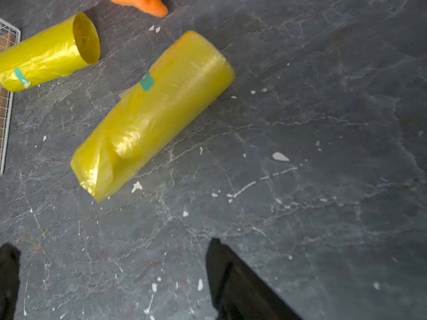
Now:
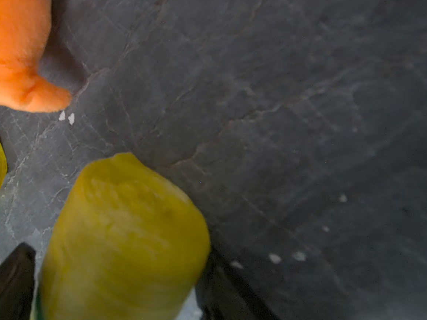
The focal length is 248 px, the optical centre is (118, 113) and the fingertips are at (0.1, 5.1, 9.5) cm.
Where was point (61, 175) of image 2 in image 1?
[140, 60]
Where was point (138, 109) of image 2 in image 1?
[201, 26]
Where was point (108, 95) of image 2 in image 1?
[185, 18]
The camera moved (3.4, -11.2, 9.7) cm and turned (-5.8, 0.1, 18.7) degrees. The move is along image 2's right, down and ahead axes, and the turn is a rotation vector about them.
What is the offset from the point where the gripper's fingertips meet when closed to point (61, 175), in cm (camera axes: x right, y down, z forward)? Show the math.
Same point in image 1: (140, 60)
Lens distortion: small
Without the rotation = (140, 60) rotated by (5.8, -0.1, -18.7) degrees = (117, 29)
Shift in y = 29 − 175 = -146 px
Pixels from centre = 29 − 113 = -84 px
Depth = (focal length × move down − pixels from centre × move ahead) / shift = (248 × (-11.2) − (-84) × 9.7) / (-146) = (-2777.6 − (-814.8)) / (-146) = -1962.8 / (-146) = 13.4 cm
Right of the camera ≈ -3.1 cm
Down from the camera ≈ 3.1 cm
Offset = (right, down, depth) − fingertips = (-3.1, 3.1, 13.4) − (0.1, 5.1, 9.5) = (-3.2, -2.0, 3.9) cm
If I closed now, would that point be between the fingertips? no
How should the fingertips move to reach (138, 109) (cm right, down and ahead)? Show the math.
Same point in image 1: (201, 26)
Lens distortion: small
Without the rotation = (201, 26) rotated by (5.8, -0.1, -18.7) degrees = (166, -26)
Shift in y = -26 − 109 = -135 px
Pixels from centre = -26 − 113 = -139 px
Depth = (focal length × move down − pixels from centre × move ahead) / shift = (248 × (-11.2) − (-139) × 9.7) / (-135) = (-2777.6 − (-1348.3)) / (-135) = -1429.3 / (-135) = 10.6 cm
Right of the camera = (x − centre x) × depth / focal length = (138 − 118) × 10.6 / 248 = 0.9 cm
Down from the camera = (y − centre y) × depth / focal length = (109 − 113) × 10.6 / 248 = -0.2 cm
Offset = (right, down, depth) − fingertips = (0.9, -0.2, 10.6) − (0.1, 5.1, 9.5) = (0.8, -5.3, 1.1) cm
If I closed now, would that point be between the fingertips? no
